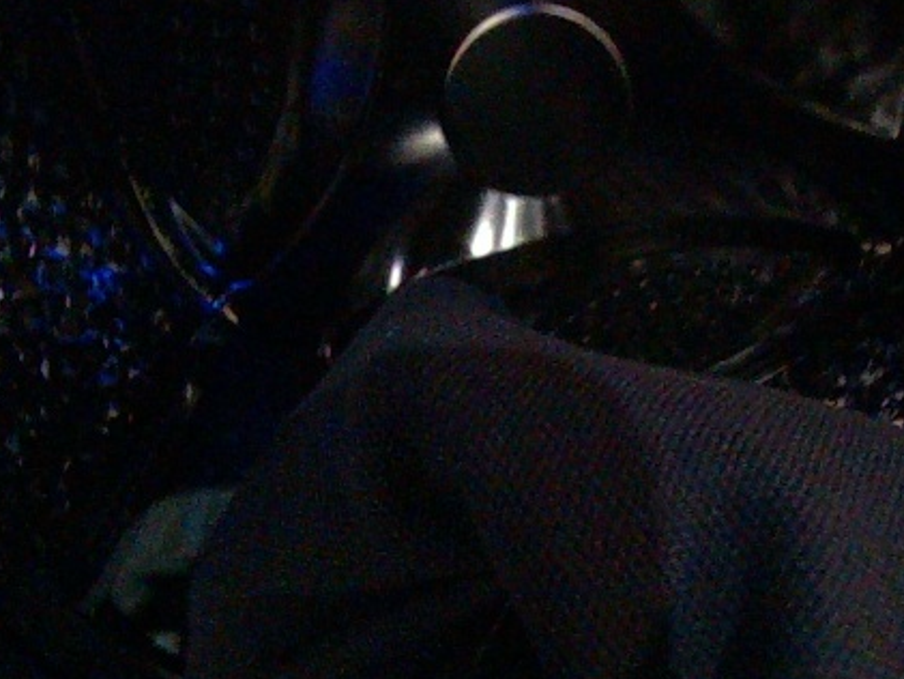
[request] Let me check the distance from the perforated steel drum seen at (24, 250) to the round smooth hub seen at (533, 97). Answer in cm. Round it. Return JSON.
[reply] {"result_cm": 27}
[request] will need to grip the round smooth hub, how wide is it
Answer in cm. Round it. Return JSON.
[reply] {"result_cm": 11}
